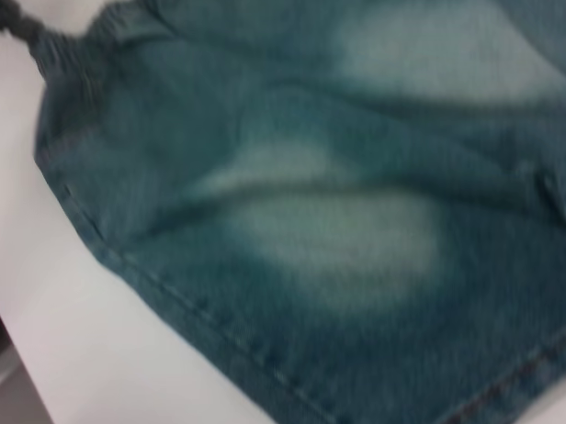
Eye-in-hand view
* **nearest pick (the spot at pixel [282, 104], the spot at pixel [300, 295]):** The spot at pixel [300, 295].
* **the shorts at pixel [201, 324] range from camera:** 13.6 inches.
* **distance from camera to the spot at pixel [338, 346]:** 11.7 inches.
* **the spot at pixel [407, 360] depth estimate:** 11.0 inches.
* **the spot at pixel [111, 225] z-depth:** 16.9 inches.
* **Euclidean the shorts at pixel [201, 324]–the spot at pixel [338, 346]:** 3.7 inches.
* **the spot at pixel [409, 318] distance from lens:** 11.4 inches.
